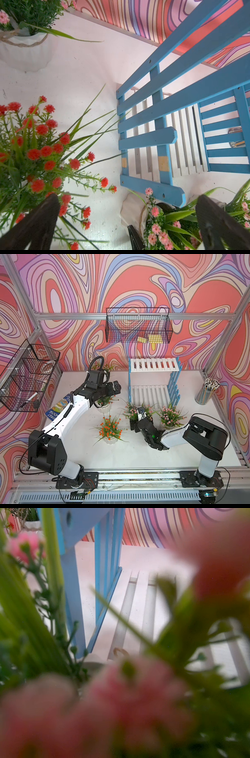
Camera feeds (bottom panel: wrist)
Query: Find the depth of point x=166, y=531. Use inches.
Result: 16.4 in
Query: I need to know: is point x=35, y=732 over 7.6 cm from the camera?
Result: No
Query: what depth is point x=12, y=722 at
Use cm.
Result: 4.7 cm
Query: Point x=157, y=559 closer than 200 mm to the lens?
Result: No
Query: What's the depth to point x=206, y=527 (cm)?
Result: 40.6 cm
